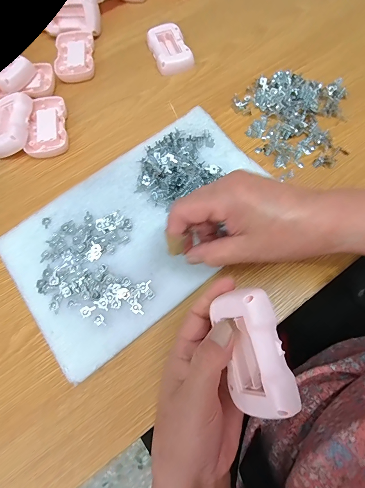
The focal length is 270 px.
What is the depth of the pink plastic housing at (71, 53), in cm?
39.4
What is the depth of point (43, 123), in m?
0.347
